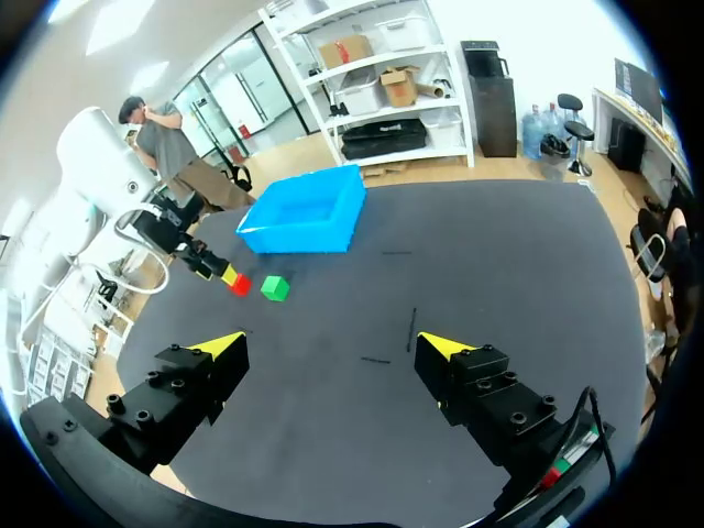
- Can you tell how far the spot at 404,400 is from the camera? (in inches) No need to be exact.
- Roughly 8 in from the viewpoint.
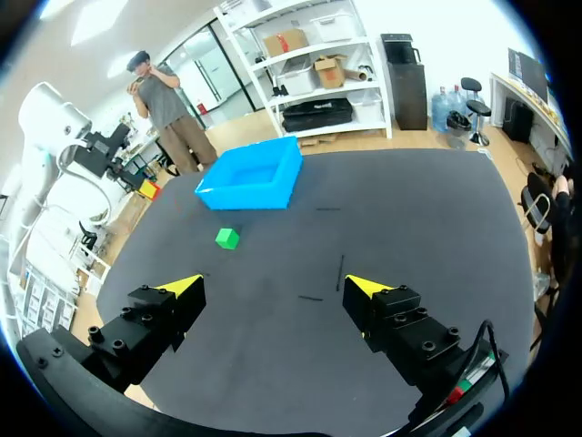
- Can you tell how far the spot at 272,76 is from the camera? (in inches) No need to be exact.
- Roughly 69 in from the viewpoint.
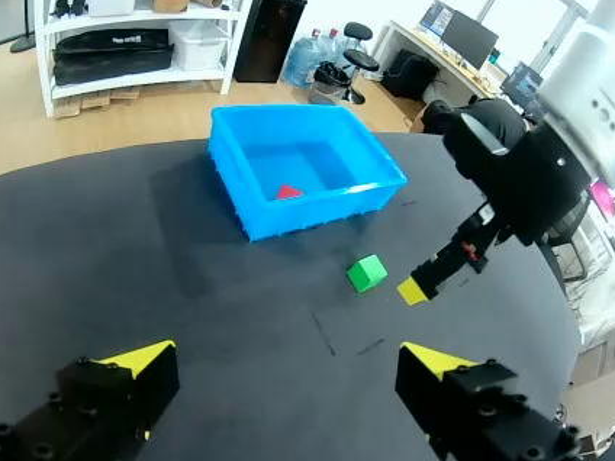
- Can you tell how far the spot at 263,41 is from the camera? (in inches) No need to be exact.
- Roughly 66 in from the viewpoint.
